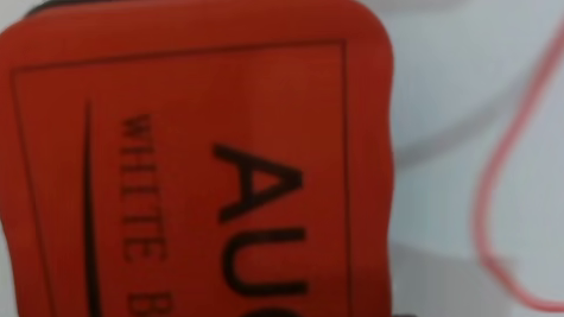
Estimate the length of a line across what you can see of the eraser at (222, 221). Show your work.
True size ≈ 5.4 cm
Edges: (4, 224), (387, 220)
Size in the image = √((387 − 4)² + (224 − 220)²) = 383 px
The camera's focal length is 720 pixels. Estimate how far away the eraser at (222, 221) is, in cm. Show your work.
Depth = focal length × true size / size in the image = 720 × 5.4 / 383 = 10.2 cm
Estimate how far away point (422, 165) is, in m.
0.163
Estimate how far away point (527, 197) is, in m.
0.166
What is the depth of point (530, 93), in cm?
15.6
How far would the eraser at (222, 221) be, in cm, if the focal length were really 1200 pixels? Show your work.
Depth = focal length × true size / size in the image = 1200 × 5.4 / 383 = 16.9 cm
